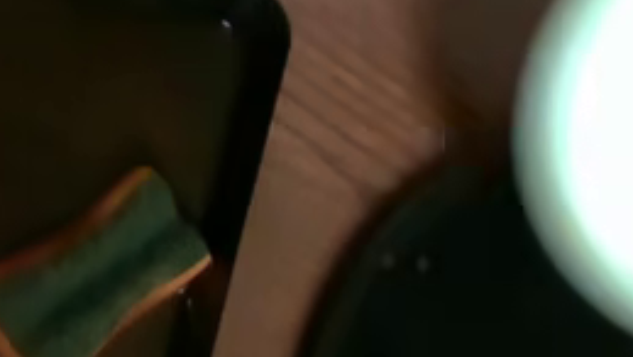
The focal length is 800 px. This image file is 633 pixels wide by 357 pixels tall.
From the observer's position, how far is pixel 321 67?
0.413 m

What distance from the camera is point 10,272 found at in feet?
1.015

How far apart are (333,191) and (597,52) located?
0.154 meters

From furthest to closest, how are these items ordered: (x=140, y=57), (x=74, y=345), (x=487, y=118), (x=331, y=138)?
(x=487, y=118), (x=331, y=138), (x=140, y=57), (x=74, y=345)

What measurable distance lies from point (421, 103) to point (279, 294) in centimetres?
13.5

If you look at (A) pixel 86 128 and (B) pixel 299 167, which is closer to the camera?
(A) pixel 86 128

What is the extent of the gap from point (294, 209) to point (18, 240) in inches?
5.26

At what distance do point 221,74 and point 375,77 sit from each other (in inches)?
3.54

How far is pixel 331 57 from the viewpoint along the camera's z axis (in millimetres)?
417

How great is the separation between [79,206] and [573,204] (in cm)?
19.9

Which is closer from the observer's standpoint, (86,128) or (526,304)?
(86,128)

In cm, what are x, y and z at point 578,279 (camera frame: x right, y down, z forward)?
(9.8, 3.9, 31.6)

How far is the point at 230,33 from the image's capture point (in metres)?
0.385

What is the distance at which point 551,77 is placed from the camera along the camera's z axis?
11.48 inches

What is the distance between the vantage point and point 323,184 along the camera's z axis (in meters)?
0.402

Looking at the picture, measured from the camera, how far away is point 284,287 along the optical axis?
382 mm

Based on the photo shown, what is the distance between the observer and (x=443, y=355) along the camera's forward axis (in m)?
0.414

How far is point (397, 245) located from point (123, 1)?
0.590 ft

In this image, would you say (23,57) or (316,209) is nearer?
(23,57)

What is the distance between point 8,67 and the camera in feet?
1.087

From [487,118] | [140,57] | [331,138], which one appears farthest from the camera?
[487,118]

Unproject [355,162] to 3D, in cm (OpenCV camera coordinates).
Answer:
(1.9, -0.8, 41.3)

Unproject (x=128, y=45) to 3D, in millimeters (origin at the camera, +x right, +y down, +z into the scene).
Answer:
(-87, -62, 360)
